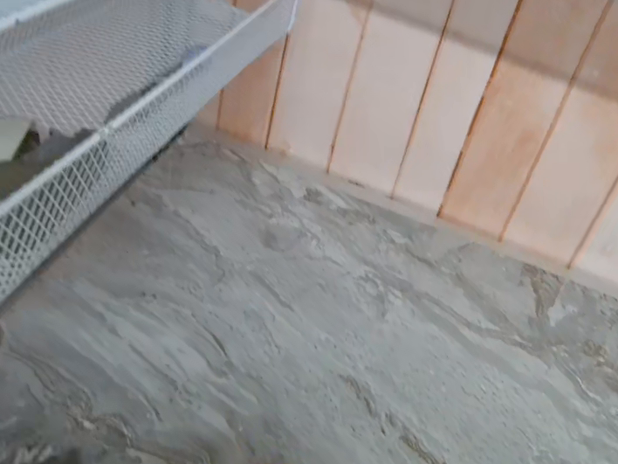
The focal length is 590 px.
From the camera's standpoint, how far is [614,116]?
45.5 centimetres

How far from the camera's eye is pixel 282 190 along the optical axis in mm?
524

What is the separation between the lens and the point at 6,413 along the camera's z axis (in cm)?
35.5

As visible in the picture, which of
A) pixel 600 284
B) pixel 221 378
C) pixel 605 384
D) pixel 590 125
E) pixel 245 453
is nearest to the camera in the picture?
pixel 245 453

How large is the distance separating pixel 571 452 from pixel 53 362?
1.079ft

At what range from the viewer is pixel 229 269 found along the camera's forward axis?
452 mm

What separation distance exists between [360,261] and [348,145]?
0.373ft

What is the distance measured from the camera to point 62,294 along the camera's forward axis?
1.355ft

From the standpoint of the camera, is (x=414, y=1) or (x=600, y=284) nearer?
(x=414, y=1)

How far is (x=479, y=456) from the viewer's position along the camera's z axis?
38.1 cm

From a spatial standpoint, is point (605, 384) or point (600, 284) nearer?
point (605, 384)

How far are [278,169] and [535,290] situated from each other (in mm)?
247

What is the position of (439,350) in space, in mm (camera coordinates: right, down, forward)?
(96, 78, 433)

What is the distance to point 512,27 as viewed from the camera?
438 millimetres

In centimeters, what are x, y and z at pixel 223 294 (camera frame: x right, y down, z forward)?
(-5.8, 3.8, 43.6)

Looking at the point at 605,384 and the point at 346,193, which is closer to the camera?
the point at 605,384

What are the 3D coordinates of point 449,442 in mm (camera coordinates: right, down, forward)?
(90, 121, 384)

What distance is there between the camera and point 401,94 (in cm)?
49.8

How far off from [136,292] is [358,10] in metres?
0.263

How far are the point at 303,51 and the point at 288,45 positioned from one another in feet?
0.046

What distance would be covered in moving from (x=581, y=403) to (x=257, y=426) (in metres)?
0.229

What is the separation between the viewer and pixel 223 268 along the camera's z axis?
451 mm

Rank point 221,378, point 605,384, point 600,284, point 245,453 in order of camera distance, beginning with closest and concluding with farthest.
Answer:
point 245,453, point 221,378, point 605,384, point 600,284
